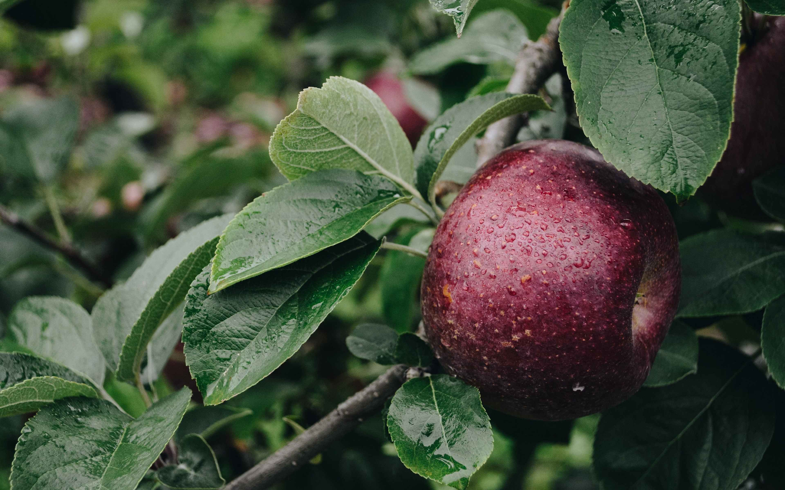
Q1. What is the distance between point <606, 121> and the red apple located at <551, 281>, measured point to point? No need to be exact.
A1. 2 in

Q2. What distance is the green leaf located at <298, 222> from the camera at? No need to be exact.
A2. 8 in

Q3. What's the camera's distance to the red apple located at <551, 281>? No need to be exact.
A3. 8 in

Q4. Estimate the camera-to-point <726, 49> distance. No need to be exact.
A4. 8 in

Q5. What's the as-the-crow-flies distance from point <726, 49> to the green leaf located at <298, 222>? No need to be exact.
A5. 5 in

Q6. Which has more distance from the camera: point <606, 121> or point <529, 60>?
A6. point <529, 60>

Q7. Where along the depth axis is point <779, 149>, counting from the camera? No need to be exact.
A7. 10 in

